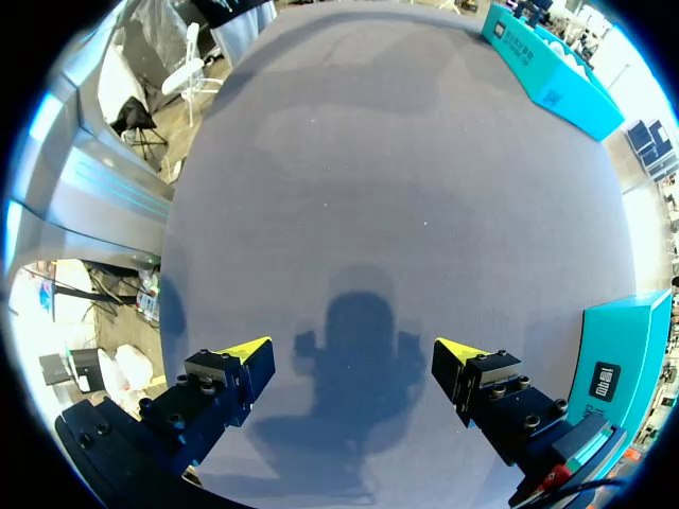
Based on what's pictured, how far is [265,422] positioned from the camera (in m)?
0.204

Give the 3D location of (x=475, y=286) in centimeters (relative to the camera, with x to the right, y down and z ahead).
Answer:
(13.3, 2.8, 21.7)

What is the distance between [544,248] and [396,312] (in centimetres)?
22.3

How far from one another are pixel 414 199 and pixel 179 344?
1.167 ft

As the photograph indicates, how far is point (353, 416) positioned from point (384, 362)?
0.075m

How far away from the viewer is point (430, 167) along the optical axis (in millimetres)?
239

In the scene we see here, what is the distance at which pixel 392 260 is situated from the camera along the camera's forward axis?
22.6 centimetres

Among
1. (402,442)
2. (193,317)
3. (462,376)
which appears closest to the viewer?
(462,376)

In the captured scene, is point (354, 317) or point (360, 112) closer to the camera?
point (354, 317)

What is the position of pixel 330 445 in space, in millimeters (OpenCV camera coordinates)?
(-28, 220, 197)

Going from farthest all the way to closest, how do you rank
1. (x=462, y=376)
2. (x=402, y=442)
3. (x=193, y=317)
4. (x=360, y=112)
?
(x=360, y=112)
(x=193, y=317)
(x=402, y=442)
(x=462, y=376)

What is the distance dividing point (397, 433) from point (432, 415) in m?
0.045

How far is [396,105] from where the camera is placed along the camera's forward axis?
256mm

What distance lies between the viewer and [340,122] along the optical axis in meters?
0.255

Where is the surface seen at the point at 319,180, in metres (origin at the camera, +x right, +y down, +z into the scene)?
(-0.040, -0.092, 0.243)

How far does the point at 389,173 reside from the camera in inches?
9.45

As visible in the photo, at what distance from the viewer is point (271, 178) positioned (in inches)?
9.70

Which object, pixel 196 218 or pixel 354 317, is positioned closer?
pixel 354 317

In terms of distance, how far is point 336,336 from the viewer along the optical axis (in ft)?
0.713

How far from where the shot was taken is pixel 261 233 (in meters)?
0.237

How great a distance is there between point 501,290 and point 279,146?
0.325 meters

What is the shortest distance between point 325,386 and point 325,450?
0.096 m

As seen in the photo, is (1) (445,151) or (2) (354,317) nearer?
(2) (354,317)
